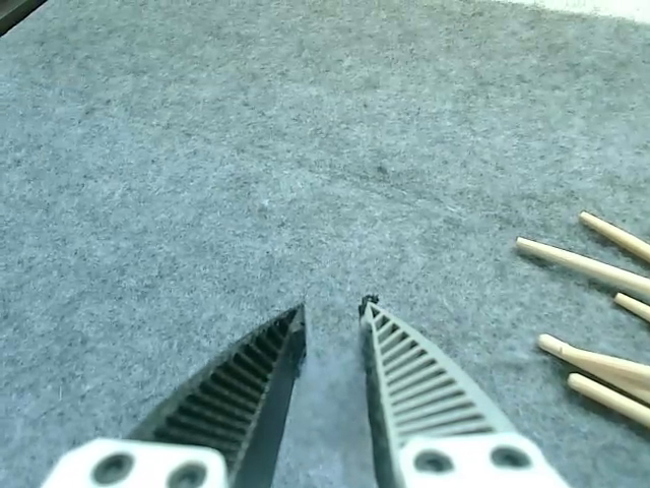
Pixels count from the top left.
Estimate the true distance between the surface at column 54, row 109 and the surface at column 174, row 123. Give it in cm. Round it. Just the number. 10
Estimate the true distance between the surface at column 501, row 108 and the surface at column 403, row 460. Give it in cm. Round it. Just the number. 21
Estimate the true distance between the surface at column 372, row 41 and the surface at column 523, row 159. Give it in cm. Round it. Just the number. 13
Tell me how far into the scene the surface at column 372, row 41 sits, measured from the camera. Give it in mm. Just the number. 292
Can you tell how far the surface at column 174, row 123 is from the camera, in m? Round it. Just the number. 0.29
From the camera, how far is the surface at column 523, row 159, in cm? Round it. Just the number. 22
